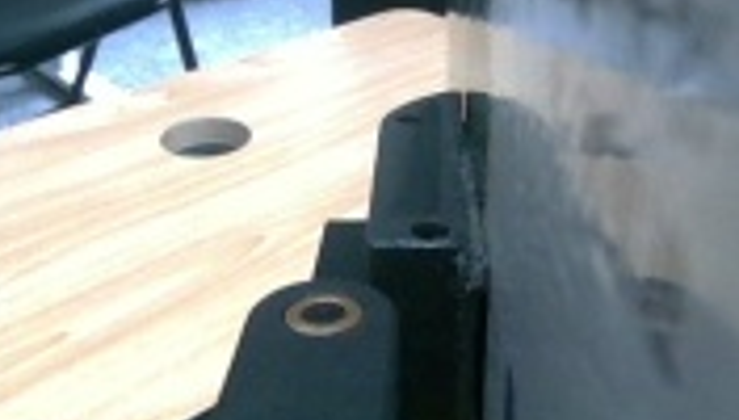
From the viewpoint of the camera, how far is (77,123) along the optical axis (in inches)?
21.02

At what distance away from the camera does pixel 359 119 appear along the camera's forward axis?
0.540 meters

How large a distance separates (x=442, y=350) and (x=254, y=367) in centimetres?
2.6

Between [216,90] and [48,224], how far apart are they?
0.165 metres

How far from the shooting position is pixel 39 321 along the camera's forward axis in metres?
0.380

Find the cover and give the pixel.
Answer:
(682,161)

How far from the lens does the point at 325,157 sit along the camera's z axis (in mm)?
499

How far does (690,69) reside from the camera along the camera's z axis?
0.044m

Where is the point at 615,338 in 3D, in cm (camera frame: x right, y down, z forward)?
(1.5, 0.8, 5.6)

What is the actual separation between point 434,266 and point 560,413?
0.094ft

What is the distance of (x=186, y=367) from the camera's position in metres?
0.357

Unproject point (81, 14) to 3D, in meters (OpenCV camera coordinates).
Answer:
(-0.369, -0.254, 1.192)

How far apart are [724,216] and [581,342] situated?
2.3 centimetres

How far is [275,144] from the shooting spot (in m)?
0.511

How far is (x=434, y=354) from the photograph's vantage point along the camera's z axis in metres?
0.096
